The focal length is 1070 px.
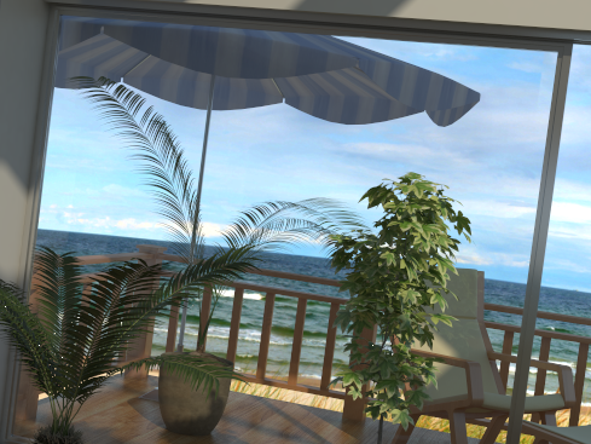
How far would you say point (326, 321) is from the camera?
14.2ft

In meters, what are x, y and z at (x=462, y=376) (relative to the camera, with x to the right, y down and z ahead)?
(0.64, 0.60, 4.21)

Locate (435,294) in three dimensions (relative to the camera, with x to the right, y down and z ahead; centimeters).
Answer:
(46, 24, 357)

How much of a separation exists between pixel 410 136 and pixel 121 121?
1.24 m

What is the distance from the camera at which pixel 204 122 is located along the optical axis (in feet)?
14.7

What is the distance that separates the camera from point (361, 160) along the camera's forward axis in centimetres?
430

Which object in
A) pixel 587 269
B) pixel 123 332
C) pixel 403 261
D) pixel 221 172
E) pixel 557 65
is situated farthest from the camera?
pixel 587 269

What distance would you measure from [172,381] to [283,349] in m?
0.51

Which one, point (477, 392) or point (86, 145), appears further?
point (86, 145)

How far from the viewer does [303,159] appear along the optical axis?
437 cm

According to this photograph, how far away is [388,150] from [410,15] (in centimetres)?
53

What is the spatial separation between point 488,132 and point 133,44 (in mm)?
1540

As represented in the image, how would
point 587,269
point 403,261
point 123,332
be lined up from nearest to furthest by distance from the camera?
point 403,261
point 123,332
point 587,269

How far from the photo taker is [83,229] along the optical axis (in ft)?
15.2

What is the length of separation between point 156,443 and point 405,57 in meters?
1.91

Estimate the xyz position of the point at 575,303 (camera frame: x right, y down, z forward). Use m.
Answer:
(2.65, 0.77, 10.41)

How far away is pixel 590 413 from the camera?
34.1 feet

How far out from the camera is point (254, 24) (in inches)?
173

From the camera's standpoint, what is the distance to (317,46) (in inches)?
171

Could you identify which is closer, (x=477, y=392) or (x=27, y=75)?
(x=477, y=392)

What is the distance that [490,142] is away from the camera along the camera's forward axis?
4178 millimetres

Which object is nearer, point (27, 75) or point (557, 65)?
point (557, 65)

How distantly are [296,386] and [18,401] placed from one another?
129cm
